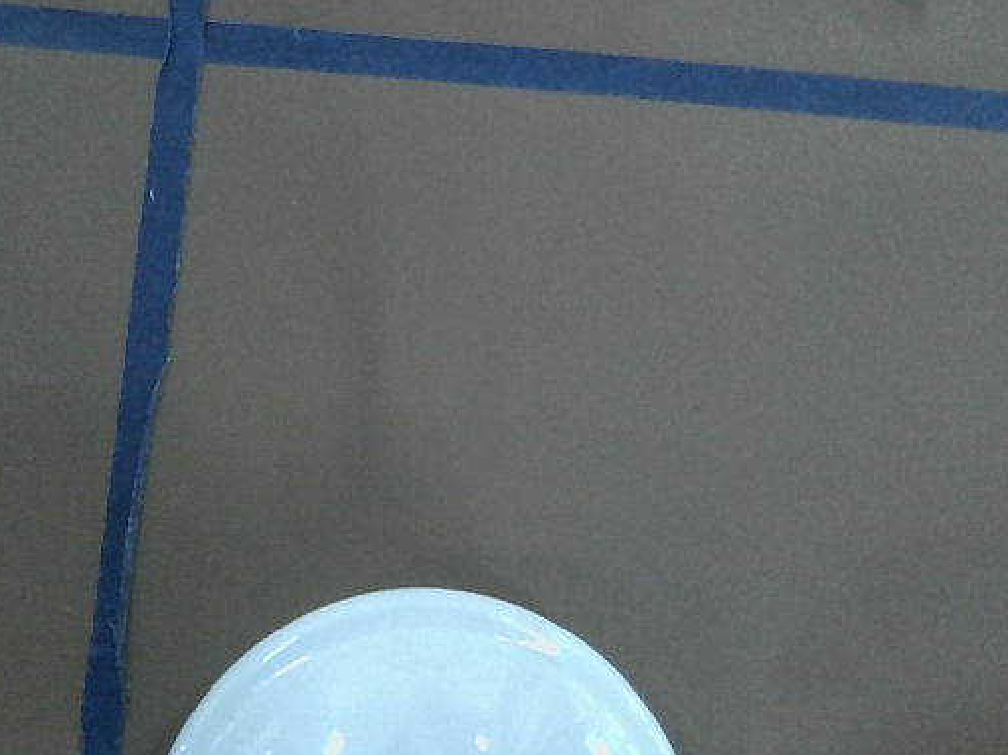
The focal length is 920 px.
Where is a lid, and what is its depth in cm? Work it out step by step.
Pixel: (423, 742)
Edge pixels: (182, 728), (661, 728)
Apparent size = 661 − 182 = 479 px
Actual size ≈ 9.7 cm
Distance = focal length × actual size / apparent size = 920 × 9.7 / 479 = 18.6 cm
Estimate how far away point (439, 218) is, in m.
0.206
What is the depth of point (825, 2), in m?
0.213
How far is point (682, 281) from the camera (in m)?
0.205
